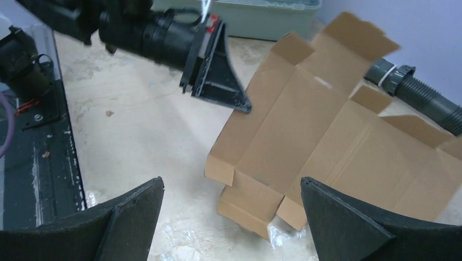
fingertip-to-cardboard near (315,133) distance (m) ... 0.226
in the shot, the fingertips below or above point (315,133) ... below
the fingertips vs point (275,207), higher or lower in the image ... higher
